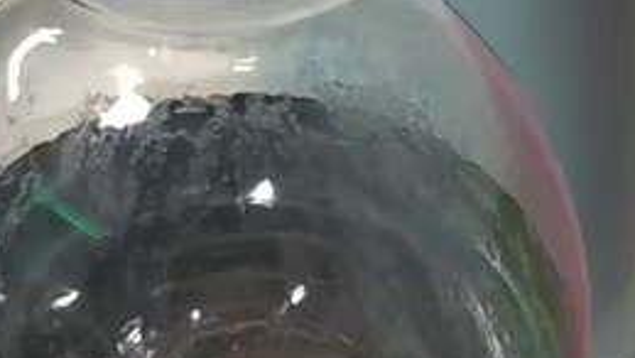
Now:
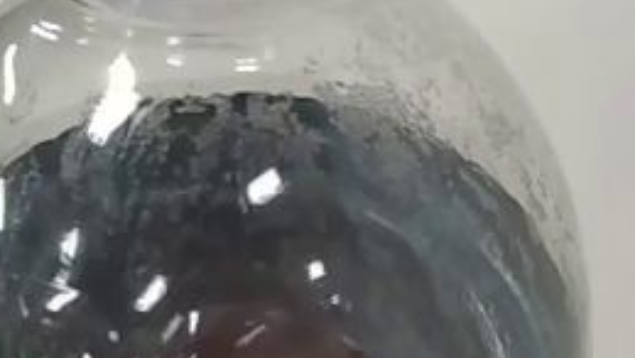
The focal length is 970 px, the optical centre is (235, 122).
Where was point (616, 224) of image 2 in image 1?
out of view
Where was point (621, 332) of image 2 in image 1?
out of view
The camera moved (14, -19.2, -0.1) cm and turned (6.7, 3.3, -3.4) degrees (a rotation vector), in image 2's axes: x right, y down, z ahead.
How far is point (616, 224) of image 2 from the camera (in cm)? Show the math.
Same point in image 1: out of view, so can't triangulate
Estimated depth: about 35.5 cm
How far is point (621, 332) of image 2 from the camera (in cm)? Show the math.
Same point in image 1: out of view, so can't triangulate
Estimated depth: about 36.8 cm
